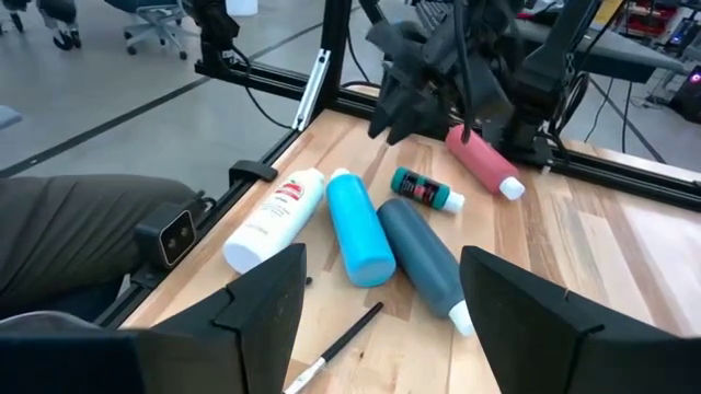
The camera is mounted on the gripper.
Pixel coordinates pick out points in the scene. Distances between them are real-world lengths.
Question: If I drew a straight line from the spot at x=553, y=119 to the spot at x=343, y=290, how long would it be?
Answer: 48.0 centimetres

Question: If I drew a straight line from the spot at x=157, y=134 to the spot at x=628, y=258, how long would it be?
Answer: 224.0 centimetres

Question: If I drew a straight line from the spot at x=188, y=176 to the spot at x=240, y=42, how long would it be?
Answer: 226.3 centimetres

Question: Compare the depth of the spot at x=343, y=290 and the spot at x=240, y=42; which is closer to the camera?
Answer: the spot at x=343, y=290

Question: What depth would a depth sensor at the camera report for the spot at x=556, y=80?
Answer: 53.1 centimetres

